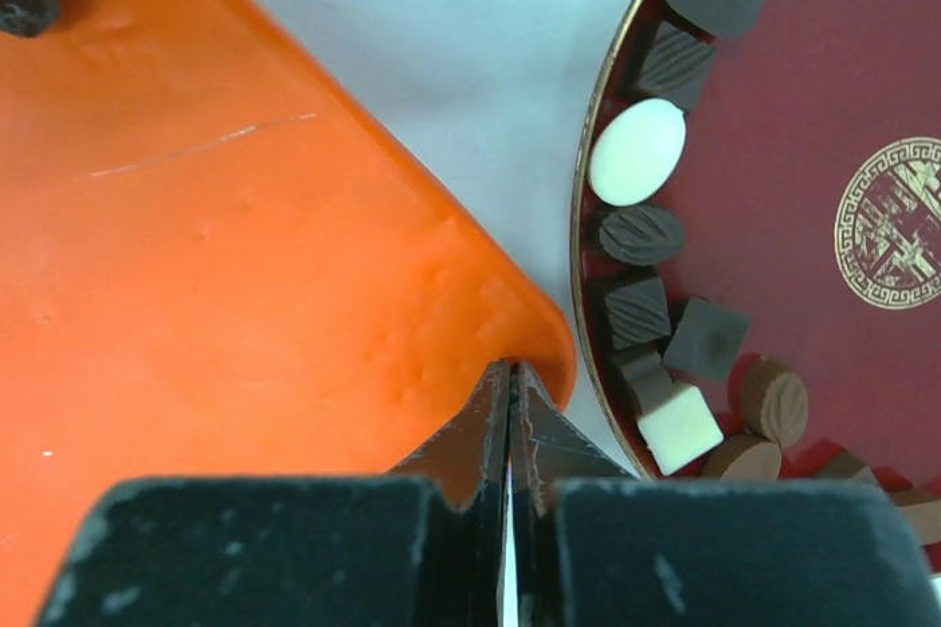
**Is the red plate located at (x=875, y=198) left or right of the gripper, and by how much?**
Right by 146 mm

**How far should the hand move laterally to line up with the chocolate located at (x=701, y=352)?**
Right by 70 mm

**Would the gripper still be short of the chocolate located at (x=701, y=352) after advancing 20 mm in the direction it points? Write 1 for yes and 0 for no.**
1

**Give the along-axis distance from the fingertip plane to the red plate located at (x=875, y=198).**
98 mm

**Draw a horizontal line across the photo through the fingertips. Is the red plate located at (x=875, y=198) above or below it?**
Above

